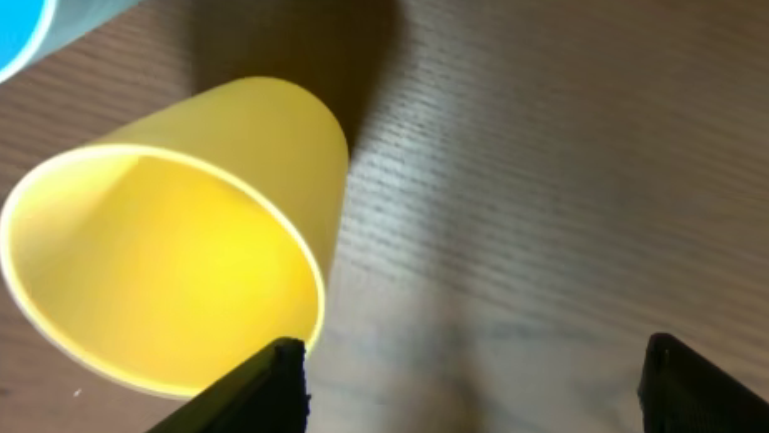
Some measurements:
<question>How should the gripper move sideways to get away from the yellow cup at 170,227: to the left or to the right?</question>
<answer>Right</answer>
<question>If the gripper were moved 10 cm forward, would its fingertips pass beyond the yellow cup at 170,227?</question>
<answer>Yes</answer>
